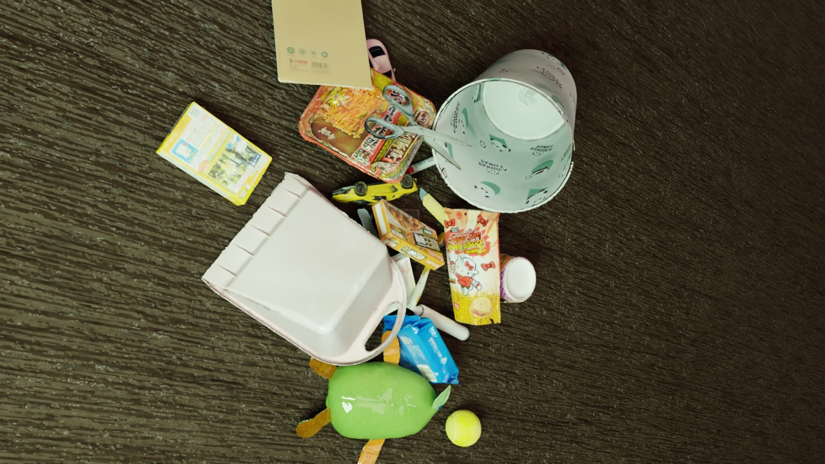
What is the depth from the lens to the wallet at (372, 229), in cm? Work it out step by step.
Edge pixels: (356, 212), (418, 212)
True size parallel to the image plane ≈ 10.8 cm
Size in pixels = 418 - 356 = 62 px
Focal length ≈ 590 px
Distance from the camera = focal length × true size / size in pixels = 590 × 10.8 / 62 = 102.8 cm
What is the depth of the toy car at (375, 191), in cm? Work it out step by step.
Edge pixels: (332, 198), (416, 185)
True size parallel to the image plane ≈ 14.3 cm
Size in pixels = √((416 - 332)² + (198 - 185)²) = 85 px
Distance from the camera = focal length × true size / size in pixels = 590 × 14.3 / 85 = 99.3 cm
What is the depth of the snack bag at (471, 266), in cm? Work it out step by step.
Edge pixels: (471, 209), (473, 325)
True size parallel to the image plane ≈ 20.8 cm
Size in pixels = √((473 - 471)² + (325 - 209)²) = 116 px
Distance from the camera = focal length × true size / size in pixels = 590 × 20.8 / 116 = 105.8 cm
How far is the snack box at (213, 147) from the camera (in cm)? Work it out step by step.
Edge pixels: (174, 125), (258, 182)
True size parallel to the image plane ≈ 14.9 cm
Size in pixels = √((258 - 174)² + (182 - 125)²) = 102 px
Distance from the camera = focal length × true size / size in pixels = 590 × 14.9 / 102 = 86.2 cm
